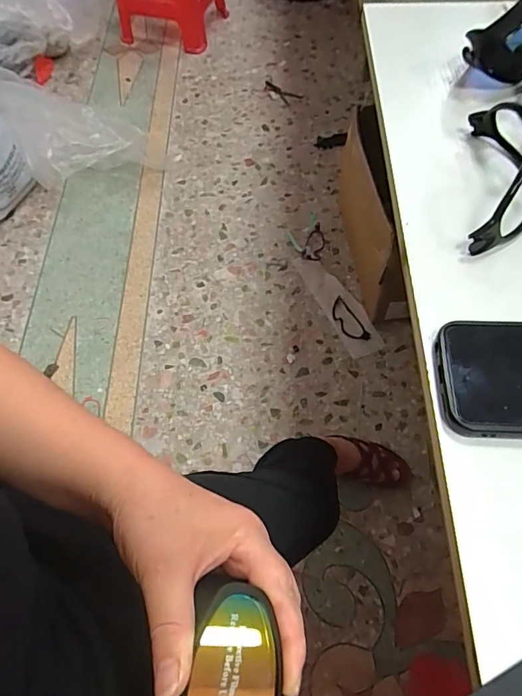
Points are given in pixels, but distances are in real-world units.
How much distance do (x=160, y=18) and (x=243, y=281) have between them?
1284 mm

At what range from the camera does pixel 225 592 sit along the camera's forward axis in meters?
0.226

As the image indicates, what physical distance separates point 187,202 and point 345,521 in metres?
1.079

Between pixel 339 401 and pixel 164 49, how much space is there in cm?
170.5

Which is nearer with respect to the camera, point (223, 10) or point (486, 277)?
point (486, 277)

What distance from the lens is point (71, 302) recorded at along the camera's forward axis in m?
1.319

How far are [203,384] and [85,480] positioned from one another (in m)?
0.892

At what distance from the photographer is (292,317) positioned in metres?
1.254

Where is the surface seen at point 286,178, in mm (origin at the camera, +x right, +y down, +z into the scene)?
(85, -548, 1551)

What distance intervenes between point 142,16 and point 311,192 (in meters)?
1.141

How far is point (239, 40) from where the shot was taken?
1945 mm

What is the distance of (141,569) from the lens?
227mm

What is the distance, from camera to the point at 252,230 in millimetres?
1437

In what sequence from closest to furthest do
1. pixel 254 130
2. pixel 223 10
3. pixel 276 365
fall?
pixel 276 365 → pixel 254 130 → pixel 223 10

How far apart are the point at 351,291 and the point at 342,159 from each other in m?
0.536

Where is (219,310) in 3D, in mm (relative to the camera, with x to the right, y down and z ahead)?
(-111, -98, 1280)

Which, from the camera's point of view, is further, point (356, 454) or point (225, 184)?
point (225, 184)

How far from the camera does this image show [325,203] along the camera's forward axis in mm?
1479

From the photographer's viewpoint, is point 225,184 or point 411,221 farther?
point 225,184

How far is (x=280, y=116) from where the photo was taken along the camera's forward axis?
172.0 centimetres

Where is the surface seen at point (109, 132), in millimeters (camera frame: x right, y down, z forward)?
(-442, -627, 1435)

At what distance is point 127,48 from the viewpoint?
2022 mm

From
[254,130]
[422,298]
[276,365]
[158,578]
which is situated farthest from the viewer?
[254,130]
